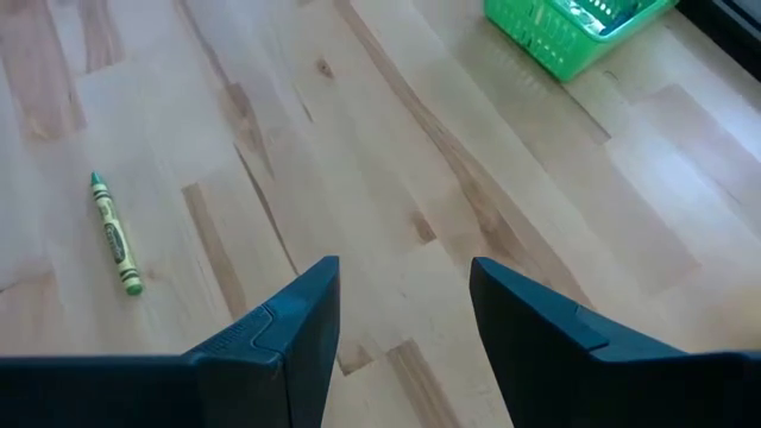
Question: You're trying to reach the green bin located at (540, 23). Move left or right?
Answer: I'd say right.

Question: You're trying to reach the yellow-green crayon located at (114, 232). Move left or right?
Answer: I'd say left.

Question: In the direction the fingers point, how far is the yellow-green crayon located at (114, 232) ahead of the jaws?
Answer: It's 12.3 cm.

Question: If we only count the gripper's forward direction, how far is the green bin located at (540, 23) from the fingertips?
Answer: Approximately 19.4 cm.

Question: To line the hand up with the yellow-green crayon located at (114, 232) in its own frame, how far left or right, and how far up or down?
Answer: Go 17.5 cm left and 4.0 cm down.

